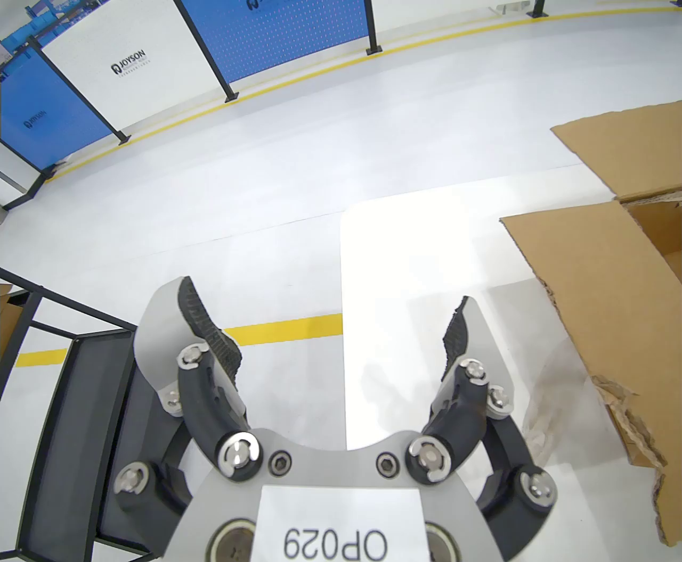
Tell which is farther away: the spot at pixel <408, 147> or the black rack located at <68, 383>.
The spot at pixel <408, 147>.
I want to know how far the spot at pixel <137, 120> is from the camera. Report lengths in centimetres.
Roughly 252.1 centimetres.
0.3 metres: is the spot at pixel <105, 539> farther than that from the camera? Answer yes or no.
Yes.
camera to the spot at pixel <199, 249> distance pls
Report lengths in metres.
Roughly 1.503 metres.
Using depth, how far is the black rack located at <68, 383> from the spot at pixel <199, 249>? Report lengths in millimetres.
Roughly 877 millimetres.
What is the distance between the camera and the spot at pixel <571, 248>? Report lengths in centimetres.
Roughly 19.3 centimetres.
